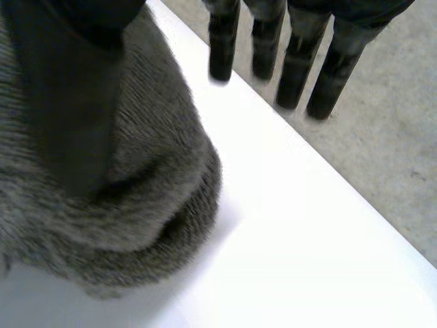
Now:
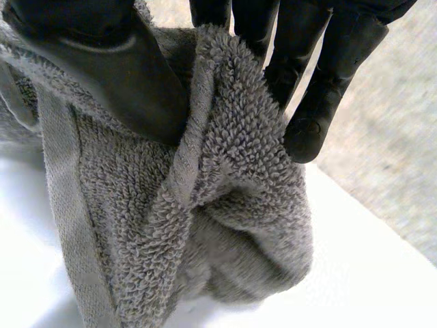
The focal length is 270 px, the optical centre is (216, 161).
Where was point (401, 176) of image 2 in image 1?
[430, 185]
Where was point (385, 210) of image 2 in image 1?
[405, 220]
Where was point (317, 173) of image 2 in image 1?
[335, 174]
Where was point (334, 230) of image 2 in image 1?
[352, 241]
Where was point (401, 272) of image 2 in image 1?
[420, 291]
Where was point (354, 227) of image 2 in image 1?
[372, 238]
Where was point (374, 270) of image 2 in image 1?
[392, 290]
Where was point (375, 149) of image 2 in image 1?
[403, 154]
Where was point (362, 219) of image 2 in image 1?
[381, 228]
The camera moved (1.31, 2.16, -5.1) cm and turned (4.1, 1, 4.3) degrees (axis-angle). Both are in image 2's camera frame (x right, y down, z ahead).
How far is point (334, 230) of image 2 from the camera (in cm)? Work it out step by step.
Match in image 1: (352, 241)
Lens distortion: small
Without the rotation = (352, 241) rotated by (-4.1, -1, -4.3) degrees = (356, 251)
Disparity in x = 356 - 334 = 22 px
Pixels from centre = 356 - 216 = 140 px
Depth = (focal length * move right - pixels from centre * move ahead) / disparity = (270 * 1.31 - 140 * (-5.1)) / 22 = (353.7 - (-714)) / 22 = 1067.7 / 22 = 48.5 cm
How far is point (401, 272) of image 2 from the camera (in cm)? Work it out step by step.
Match in image 1: (420, 291)
Lens distortion: small
Without the rotation = (420, 291) rotated by (-4.1, -1, -4.3) degrees = (430, 298)
Disparity in x = 430 - 401 = 29 px
Pixels from centre = 430 - 216 = 214 px
Depth = (focal length * move right - pixels from centre * move ahead) / disparity = (270 * 1.31 - 214 * (-5.1)) / 29 = (353.7 - (-1091.4)) / 29 = 1445.1 / 29 = 49.8 cm
